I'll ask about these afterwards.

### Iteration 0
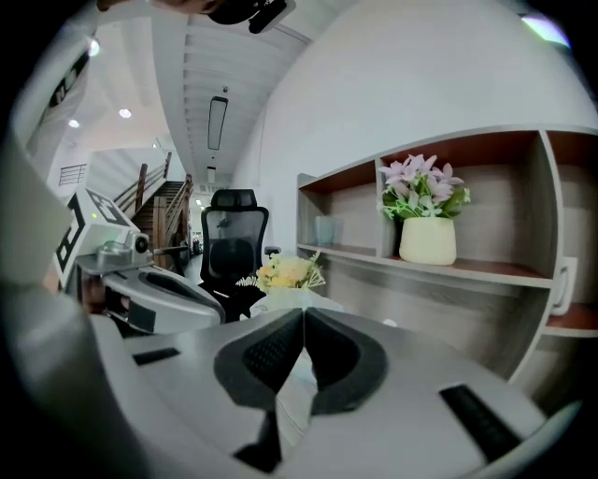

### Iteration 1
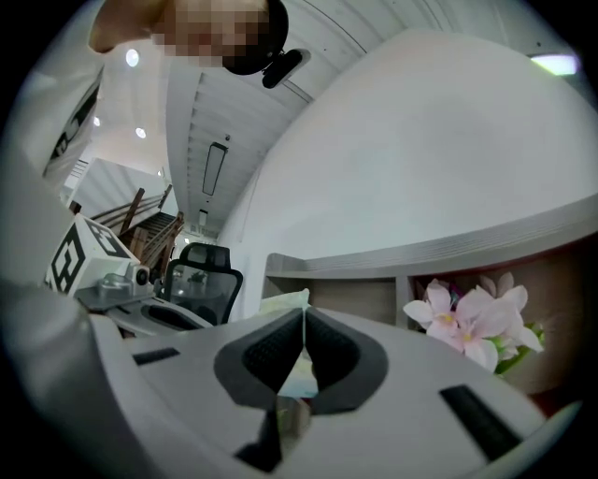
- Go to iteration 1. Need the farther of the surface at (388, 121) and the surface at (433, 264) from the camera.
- The surface at (388, 121).
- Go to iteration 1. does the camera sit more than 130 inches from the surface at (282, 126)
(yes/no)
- No.
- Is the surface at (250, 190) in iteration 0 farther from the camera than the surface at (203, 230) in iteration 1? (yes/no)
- No.
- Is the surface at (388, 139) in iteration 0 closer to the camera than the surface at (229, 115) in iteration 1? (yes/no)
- Yes.
